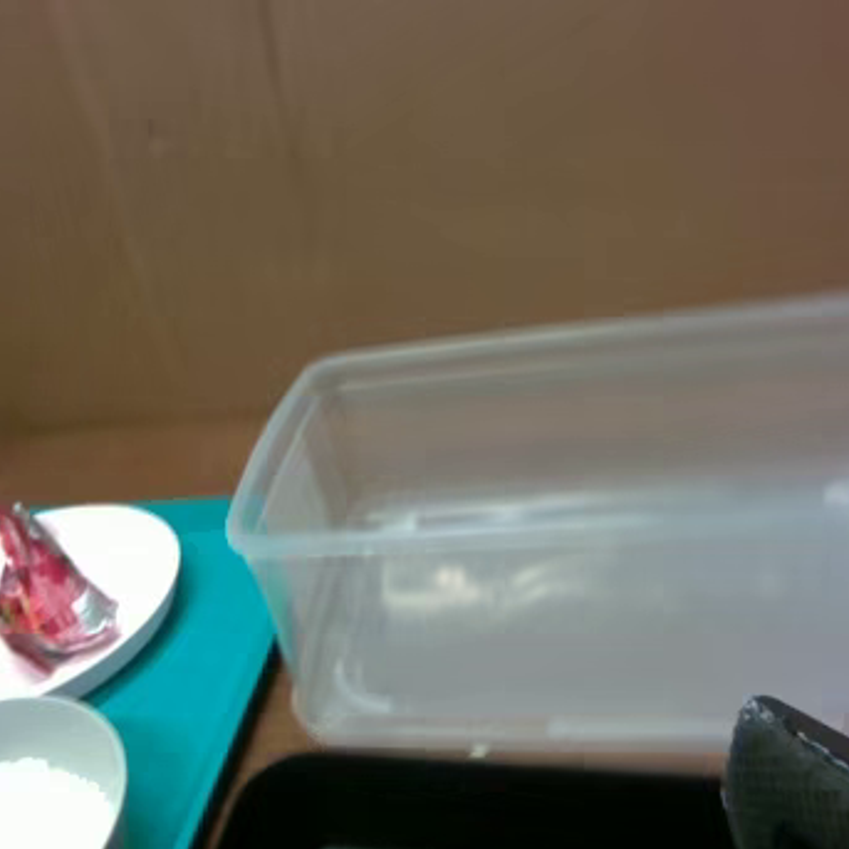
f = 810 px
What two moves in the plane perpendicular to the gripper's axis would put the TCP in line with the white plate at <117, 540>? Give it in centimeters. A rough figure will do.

13 centimeters to the left, 18 centimeters down.

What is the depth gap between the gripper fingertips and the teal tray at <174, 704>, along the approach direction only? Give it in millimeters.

215 millimeters.

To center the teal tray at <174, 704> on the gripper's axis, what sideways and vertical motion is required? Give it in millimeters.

78 millimeters to the left, 194 millimeters down.

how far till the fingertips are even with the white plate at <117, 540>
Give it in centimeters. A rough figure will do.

34 centimeters.

